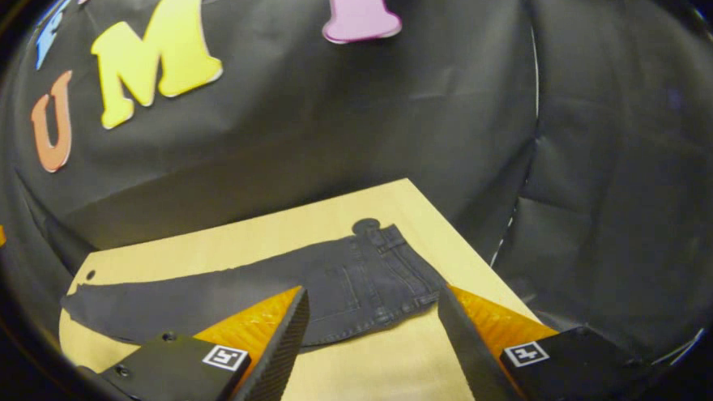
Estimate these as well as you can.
(1) how far between the jeans at (x=326, y=289) and the waist at (x=390, y=256)
[A] 106 millimeters
[B] 148 millimeters
Solution: [A]
(2) The waist at (x=390, y=256): less than 900 millimeters from camera?
[A] Yes
[B] No
Solution: [A]
(3) Range to the jeans at (x=326, y=289)?
[A] 337 millimeters
[B] 2414 millimeters
[C] 1252 millimeters
[D] 649 millimeters
Solution: [A]
(4) Which of the spot at (x=375, y=54) and the spot at (x=535, y=163) is at the greater distance from the camera?
[A] the spot at (x=535, y=163)
[B] the spot at (x=375, y=54)
Solution: [A]
(5) depth from camera for the spot at (x=514, y=250)
[A] 790 millimeters
[B] 1460 millimeters
Solution: [A]
(6) I need the actual distance from the spot at (x=375, y=54) to the spot at (x=537, y=118), not the on-screen one.
[A] 225 millimeters
[B] 481 millimeters
Solution: [B]
(7) how far is the spot at (x=501, y=57) from the spot at (x=535, y=163) in real life
[A] 169 millimeters
[B] 356 millimeters
Solution: [B]
